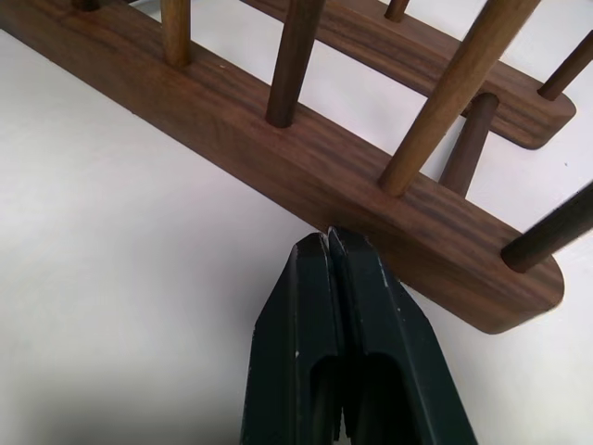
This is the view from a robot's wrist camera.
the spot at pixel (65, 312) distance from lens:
8.8 centimetres
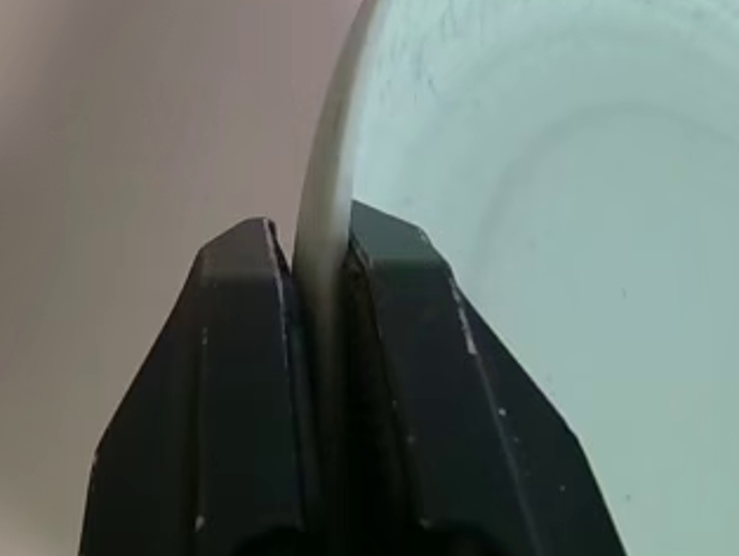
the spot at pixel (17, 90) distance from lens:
15.6 centimetres
